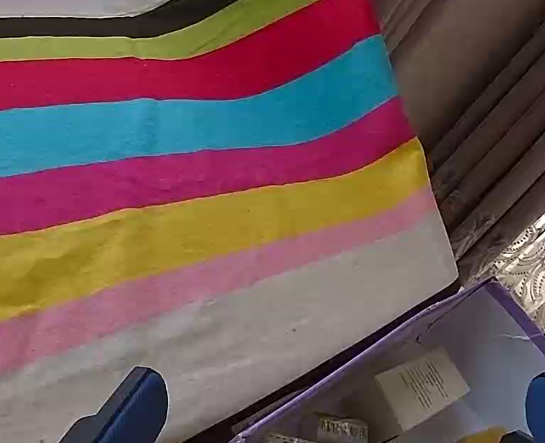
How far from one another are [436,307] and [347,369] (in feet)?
0.35

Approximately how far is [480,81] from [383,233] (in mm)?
751

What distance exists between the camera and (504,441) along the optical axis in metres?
0.17

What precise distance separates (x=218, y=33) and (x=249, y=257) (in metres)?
0.26

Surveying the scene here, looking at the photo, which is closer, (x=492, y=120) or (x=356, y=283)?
(x=356, y=283)

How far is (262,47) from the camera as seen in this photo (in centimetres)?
40.5

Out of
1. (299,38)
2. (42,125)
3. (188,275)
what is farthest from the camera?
(299,38)

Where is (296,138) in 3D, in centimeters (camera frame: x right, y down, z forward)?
(2.0, -7.3, 37.9)

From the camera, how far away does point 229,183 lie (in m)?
0.30

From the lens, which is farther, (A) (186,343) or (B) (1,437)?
(A) (186,343)

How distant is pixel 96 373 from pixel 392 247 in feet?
0.79

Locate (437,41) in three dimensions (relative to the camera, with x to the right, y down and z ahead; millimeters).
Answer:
(282, -326, 692)

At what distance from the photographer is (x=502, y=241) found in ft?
3.02

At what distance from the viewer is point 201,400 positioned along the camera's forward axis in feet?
0.60

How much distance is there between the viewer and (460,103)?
0.94 m

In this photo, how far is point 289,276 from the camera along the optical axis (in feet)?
0.87

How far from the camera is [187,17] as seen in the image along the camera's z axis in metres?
0.41

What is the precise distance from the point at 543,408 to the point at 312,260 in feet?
0.67

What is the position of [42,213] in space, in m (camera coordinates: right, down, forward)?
(-0.125, -0.006, 0.212)

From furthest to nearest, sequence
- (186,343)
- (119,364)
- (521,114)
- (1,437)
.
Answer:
(521,114) → (186,343) → (119,364) → (1,437)

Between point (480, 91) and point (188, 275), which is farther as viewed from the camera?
point (480, 91)

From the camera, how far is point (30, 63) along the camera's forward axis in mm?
291

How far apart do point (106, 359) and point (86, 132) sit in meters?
0.16
